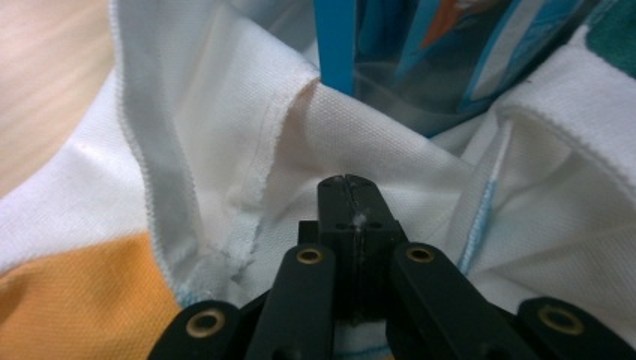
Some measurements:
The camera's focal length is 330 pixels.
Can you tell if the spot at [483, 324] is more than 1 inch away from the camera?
Yes.
